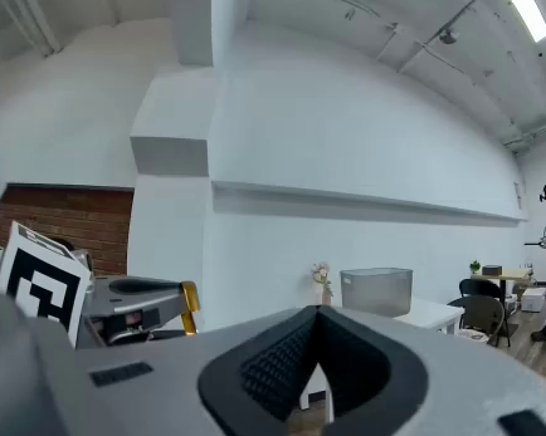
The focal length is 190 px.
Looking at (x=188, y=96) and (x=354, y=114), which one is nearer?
(x=188, y=96)

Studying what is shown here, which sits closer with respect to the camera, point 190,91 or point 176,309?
point 176,309

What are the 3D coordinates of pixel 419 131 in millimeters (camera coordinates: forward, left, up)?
(1398, -1401, 872)

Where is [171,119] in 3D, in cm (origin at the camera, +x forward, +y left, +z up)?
(89.4, 53.9, 49.0)

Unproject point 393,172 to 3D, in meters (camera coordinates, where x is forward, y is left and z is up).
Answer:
(1.247, -0.916, 0.356)

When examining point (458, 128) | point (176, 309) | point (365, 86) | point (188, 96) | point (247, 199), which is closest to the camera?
point (176, 309)

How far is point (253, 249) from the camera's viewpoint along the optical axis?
3.885 ft

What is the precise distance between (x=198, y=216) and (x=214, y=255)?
0.933 ft

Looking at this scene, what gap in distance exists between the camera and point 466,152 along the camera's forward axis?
1.517 m

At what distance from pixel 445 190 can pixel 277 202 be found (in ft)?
5.295

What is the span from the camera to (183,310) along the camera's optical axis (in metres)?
0.189

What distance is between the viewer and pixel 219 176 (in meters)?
1.063

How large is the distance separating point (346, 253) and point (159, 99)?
1501mm

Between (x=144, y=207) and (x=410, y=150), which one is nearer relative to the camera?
(x=144, y=207)

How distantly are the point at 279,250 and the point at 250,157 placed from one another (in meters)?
0.595

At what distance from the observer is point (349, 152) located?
121.2 centimetres

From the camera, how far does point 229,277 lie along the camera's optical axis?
3.745 ft

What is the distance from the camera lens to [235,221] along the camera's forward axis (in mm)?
1194

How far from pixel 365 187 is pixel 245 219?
826 millimetres

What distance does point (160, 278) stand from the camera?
91.4 cm

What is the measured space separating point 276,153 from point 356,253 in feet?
2.912

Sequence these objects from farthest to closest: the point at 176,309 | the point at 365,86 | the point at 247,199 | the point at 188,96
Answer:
the point at 365,86
the point at 247,199
the point at 188,96
the point at 176,309

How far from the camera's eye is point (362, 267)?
1.258 metres
